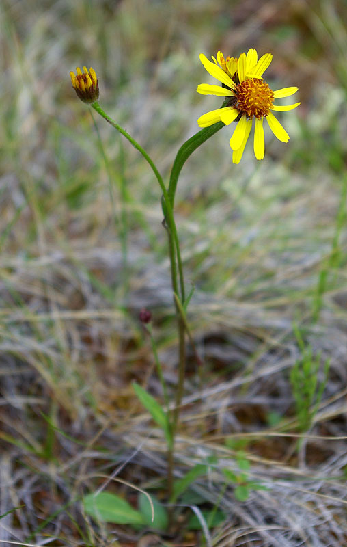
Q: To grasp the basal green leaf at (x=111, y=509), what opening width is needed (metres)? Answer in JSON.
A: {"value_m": 0.010}
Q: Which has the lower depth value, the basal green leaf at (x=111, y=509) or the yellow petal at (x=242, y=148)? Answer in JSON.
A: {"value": "yellow petal"}
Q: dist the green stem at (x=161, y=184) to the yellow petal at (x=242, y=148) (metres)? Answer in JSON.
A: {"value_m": 0.027}
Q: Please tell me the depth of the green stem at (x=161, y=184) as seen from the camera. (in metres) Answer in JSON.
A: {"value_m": 0.204}
